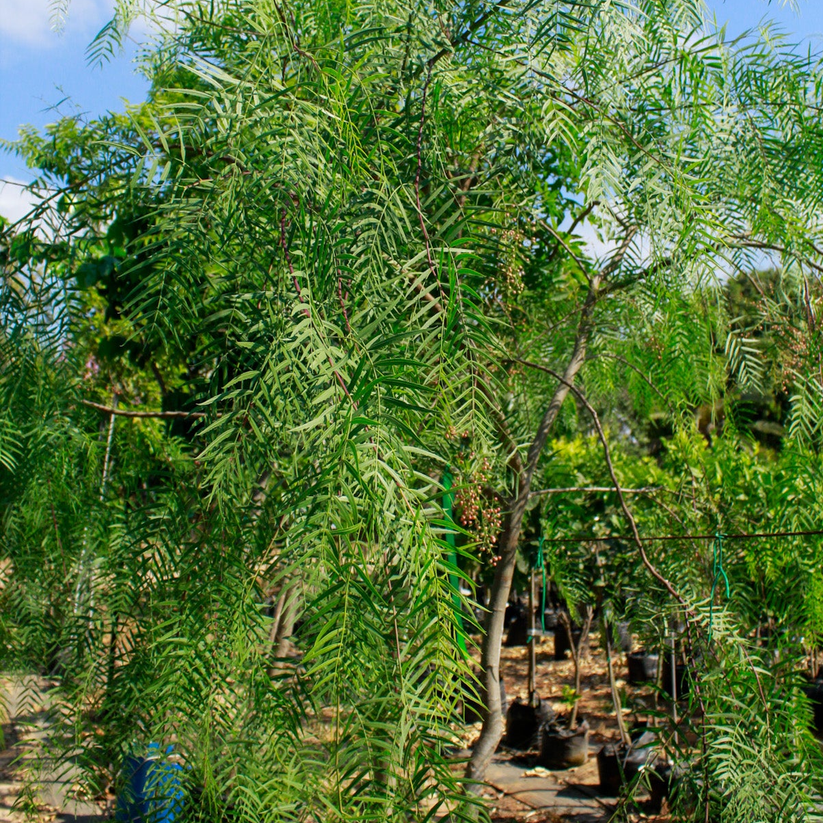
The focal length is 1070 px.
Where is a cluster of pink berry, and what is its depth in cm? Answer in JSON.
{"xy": [478, 508], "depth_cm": 228.4}
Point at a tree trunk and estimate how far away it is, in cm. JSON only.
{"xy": [514, 544], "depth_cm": 254.4}
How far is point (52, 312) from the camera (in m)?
1.81
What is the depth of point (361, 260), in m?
1.47
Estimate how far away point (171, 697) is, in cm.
155.3
